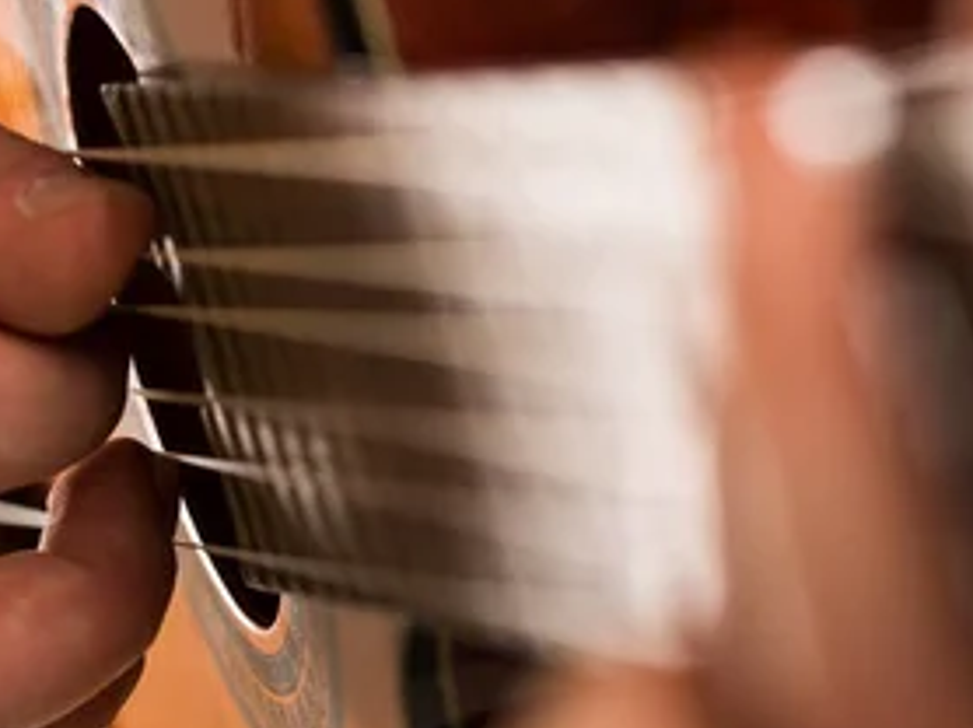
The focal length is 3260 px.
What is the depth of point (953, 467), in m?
0.277
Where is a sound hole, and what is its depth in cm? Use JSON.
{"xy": [152, 337], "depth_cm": 42.4}
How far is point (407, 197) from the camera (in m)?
0.342
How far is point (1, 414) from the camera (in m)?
0.374
